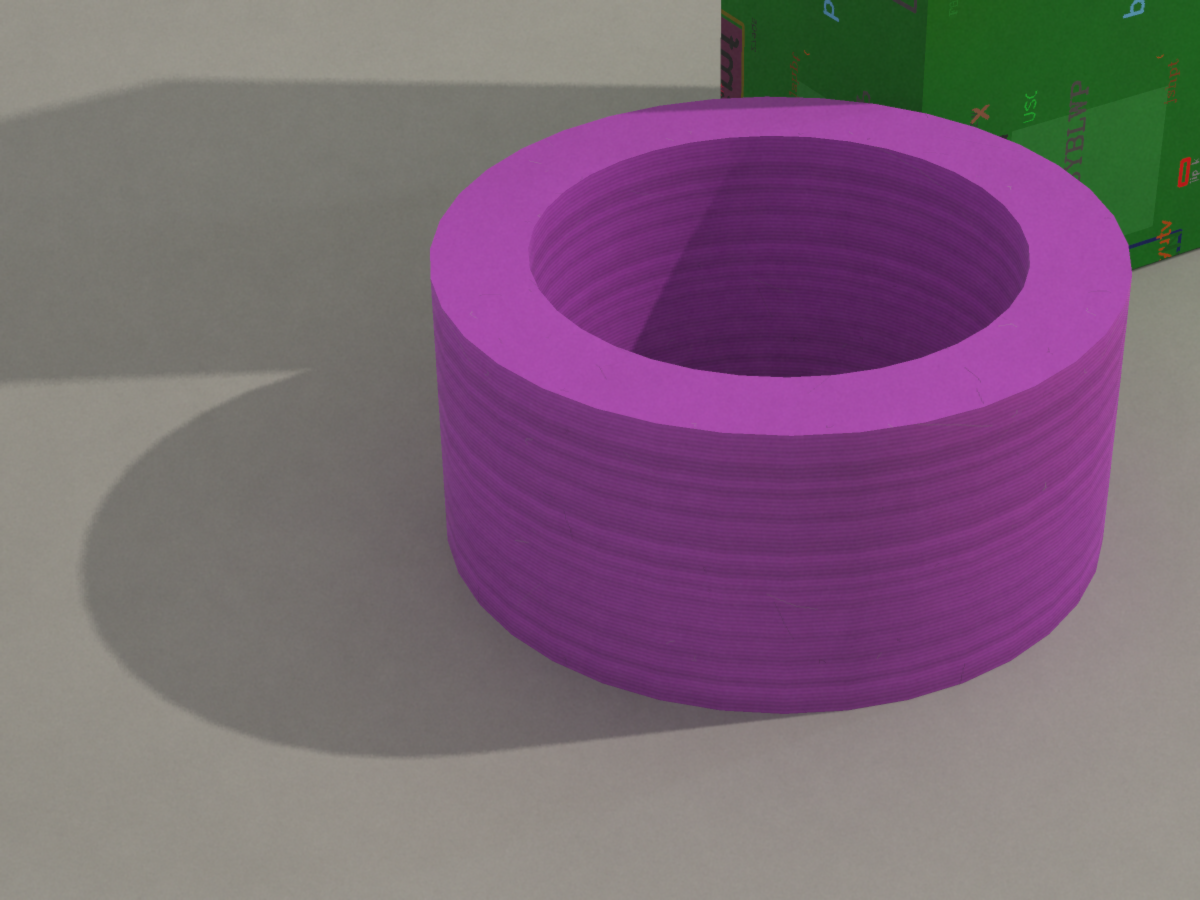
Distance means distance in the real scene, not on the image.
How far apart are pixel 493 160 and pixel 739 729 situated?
0.188 meters

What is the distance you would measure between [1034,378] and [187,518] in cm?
14.3

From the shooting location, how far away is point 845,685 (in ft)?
1.186

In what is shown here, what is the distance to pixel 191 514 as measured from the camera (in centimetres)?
40.9

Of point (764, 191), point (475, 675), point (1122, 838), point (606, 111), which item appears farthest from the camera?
point (606, 111)

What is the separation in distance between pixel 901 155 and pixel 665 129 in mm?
39

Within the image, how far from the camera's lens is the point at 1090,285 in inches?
14.56

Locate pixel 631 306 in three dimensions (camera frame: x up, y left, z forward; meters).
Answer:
(0.024, -0.005, 0.423)

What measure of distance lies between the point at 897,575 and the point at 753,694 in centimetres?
2.8

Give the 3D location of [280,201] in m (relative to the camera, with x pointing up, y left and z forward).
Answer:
(0.050, 0.064, 0.501)

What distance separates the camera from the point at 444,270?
1.238 feet

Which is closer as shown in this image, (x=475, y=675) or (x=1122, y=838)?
(x=1122, y=838)

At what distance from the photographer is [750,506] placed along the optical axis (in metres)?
0.344

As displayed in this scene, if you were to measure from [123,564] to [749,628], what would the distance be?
106 mm

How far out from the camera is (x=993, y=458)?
1.144ft

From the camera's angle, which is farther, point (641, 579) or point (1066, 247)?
point (1066, 247)

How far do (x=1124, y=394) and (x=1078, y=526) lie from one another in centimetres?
6.7

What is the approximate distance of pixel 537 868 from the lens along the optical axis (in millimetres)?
337

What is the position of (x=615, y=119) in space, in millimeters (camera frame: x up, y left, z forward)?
(55, -3, 420)

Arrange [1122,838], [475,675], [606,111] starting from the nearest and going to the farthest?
1. [1122,838]
2. [475,675]
3. [606,111]

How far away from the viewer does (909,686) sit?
36.4 cm

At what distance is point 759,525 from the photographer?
13.62 inches

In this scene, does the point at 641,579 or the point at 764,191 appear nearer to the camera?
the point at 641,579
